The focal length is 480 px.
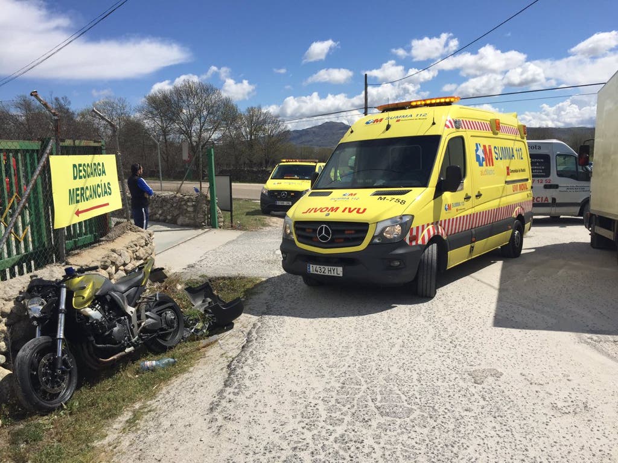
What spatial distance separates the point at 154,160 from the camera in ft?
147

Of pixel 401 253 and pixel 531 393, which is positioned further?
pixel 401 253

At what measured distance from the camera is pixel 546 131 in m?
41.5

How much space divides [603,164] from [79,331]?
8551 millimetres

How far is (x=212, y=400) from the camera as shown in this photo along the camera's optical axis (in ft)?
12.5

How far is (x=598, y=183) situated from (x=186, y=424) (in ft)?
27.6

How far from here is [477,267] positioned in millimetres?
8227

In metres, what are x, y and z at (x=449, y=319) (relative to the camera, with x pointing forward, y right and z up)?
(5.48, 1.62, -1.02)

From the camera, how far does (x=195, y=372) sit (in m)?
4.39

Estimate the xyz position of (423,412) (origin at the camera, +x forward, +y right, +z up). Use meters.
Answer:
(3.46, 0.83, -1.31)

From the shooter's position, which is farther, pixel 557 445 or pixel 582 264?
pixel 582 264

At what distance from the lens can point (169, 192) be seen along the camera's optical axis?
15.1 meters

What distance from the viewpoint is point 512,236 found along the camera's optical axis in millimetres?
8742

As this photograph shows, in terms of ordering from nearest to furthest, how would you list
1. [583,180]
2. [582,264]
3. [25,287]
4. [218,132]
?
[25,287], [582,264], [583,180], [218,132]

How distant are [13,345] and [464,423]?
12.8ft

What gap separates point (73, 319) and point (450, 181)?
4.57m

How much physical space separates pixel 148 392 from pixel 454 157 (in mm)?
4962

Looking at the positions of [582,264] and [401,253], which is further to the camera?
[582,264]

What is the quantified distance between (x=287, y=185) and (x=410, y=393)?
12.9 m

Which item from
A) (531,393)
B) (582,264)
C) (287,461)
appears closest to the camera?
(287,461)

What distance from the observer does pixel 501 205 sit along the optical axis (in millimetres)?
8086

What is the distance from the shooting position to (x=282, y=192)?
16.0m

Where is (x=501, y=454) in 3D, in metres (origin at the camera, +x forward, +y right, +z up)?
(2.94, 1.19, -1.38)
